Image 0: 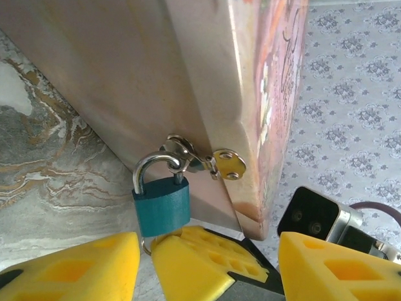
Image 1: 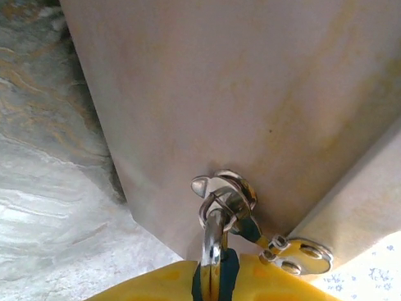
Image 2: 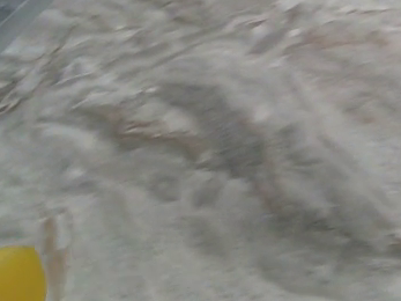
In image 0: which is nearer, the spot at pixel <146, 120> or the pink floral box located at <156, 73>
The closer one is the pink floral box located at <156, 73>.
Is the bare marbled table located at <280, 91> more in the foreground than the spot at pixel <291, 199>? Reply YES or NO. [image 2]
NO
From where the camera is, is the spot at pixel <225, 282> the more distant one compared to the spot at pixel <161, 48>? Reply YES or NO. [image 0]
YES
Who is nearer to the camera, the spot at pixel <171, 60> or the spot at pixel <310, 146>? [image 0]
Should be the spot at pixel <171, 60>.
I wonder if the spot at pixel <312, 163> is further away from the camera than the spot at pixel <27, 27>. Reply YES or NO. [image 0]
YES
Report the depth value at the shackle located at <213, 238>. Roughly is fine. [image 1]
The camera is 76 mm from the shackle located at <213, 238>.
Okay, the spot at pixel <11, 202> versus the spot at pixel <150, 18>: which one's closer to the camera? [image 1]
The spot at pixel <150, 18> sits closer.
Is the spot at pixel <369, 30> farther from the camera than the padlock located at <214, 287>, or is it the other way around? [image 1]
The padlock located at <214, 287>, it's more distant.
